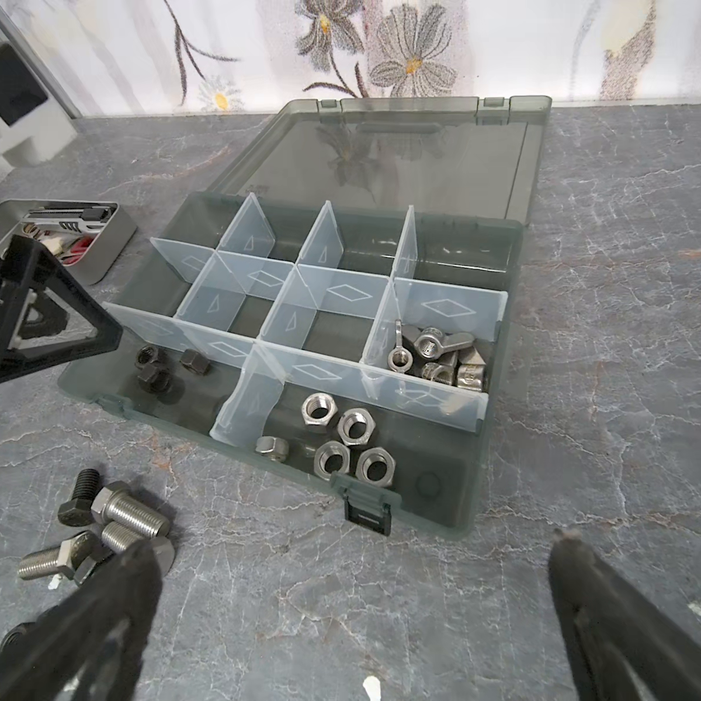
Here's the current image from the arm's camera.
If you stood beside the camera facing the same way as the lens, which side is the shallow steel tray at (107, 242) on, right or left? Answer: left
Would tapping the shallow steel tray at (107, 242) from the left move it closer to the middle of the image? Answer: yes
